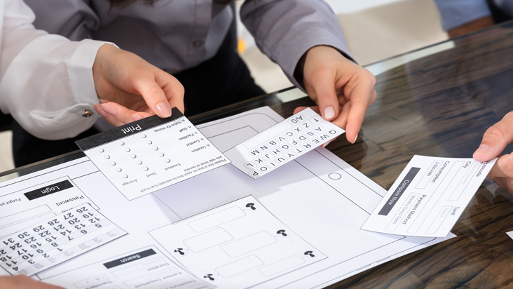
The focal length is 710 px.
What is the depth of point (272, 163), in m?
0.729
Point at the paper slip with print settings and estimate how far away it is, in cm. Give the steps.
Location: (151, 154)
Edges: (88, 157), (219, 150)
Size in the image = sqrt((219 - 88)^2 + (157 - 150)^2) = 131 px
Real size ≈ 12.7 cm
Distance from the camera = focal length * real size / size in the image = 710 * 12.7 / 131 = 68.8 cm
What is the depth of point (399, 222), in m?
0.665
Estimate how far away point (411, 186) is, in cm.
70.7
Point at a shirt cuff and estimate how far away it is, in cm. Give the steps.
Location: (84, 71)
Edges: (81, 102), (87, 39)
Size in the image = sqrt((87 - 81)^2 + (102 - 39)^2) = 63 px
Real size ≈ 7.4 cm
Distance from the camera = focal length * real size / size in the image = 710 * 7.4 / 63 = 83.4 cm
